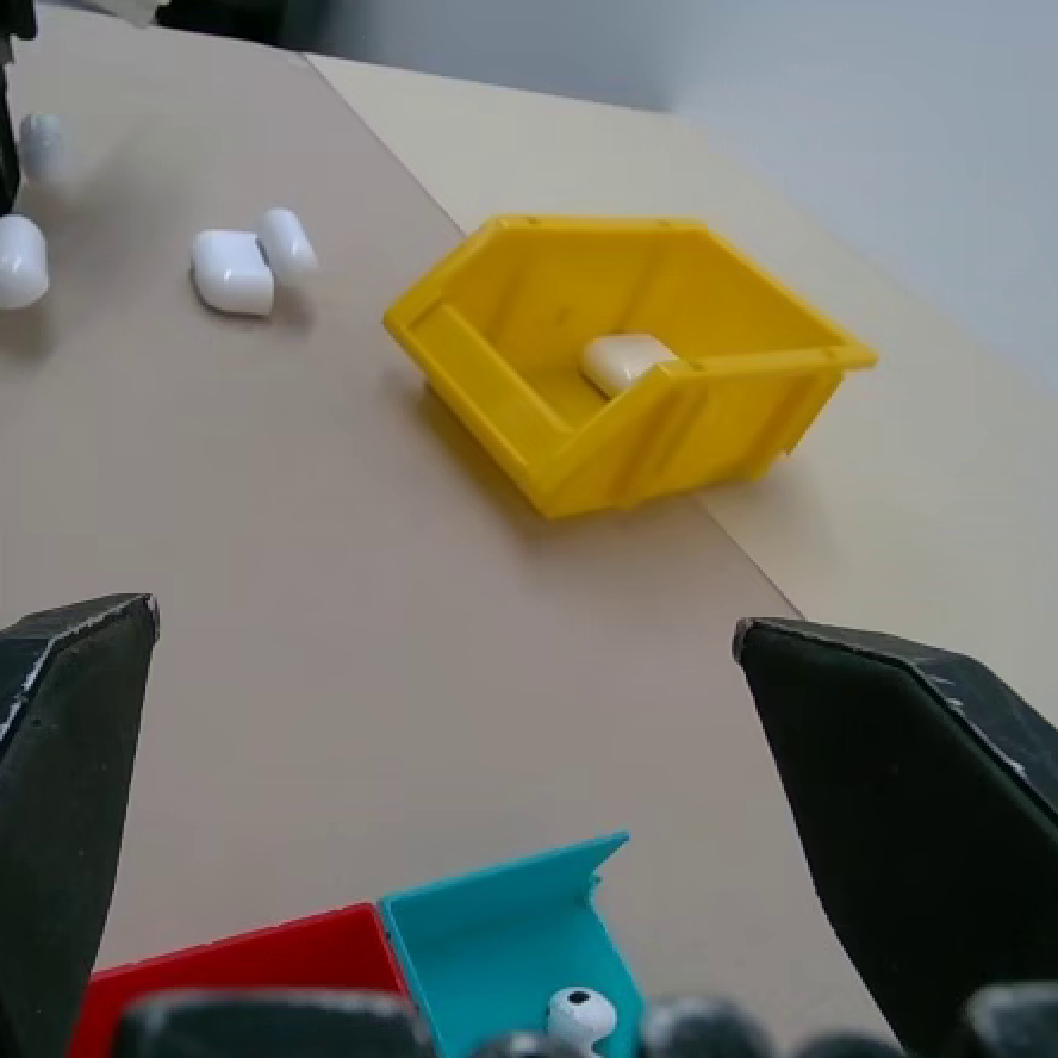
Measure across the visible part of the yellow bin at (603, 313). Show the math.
True size ~ 15.5 cm
Opposite edges: (521, 218), (745, 477)
Size in the image = sqrt((745 - 521)**2 + (477 - 218)**2) = 342 px
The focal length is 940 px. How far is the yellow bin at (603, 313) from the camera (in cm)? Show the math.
Depth = focal length * true size / size in the image = 940 * 15.5 / 342 = 42.6 cm
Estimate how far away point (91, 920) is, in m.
0.08
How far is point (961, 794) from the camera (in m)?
0.07
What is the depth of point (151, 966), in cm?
17.4
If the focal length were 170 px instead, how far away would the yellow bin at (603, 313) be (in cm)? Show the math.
Depth = focal length * true size / size in the image = 170 * 15.5 / 342 = 7.7 cm
